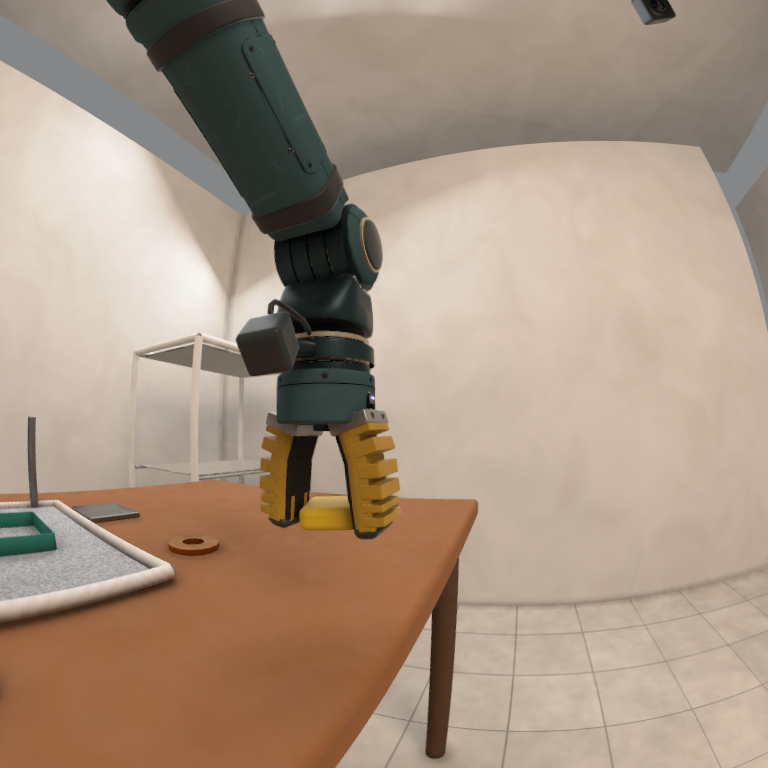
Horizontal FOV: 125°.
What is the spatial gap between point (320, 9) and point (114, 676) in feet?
7.64

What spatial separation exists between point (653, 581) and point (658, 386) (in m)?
0.98

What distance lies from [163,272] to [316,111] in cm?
145.8

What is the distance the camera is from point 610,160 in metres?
1.50

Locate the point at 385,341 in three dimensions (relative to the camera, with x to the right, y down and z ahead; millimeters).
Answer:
(8, -226, 1866)

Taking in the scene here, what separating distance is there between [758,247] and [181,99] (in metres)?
3.53

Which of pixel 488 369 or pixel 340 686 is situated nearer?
pixel 340 686

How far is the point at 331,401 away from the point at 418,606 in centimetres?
20.0

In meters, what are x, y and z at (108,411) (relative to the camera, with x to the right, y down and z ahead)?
(-1.405, 0.140, 1.415)

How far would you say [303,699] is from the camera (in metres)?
0.14

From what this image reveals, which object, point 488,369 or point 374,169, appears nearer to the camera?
point 488,369

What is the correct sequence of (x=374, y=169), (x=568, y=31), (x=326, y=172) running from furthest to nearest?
(x=374, y=169) → (x=568, y=31) → (x=326, y=172)

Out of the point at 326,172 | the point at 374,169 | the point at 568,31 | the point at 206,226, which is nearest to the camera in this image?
the point at 326,172

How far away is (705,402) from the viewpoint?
4.033 feet

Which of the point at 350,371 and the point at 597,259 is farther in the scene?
the point at 597,259

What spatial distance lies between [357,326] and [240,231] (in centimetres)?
269.4

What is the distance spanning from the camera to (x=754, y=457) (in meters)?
1.07

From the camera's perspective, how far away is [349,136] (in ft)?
6.97

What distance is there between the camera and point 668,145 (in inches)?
53.25

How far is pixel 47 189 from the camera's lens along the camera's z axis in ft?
3.16

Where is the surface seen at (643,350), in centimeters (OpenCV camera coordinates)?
(125.9, -16.2, 138.6)

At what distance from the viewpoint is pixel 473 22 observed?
1138 mm

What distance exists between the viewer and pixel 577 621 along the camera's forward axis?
1177 mm
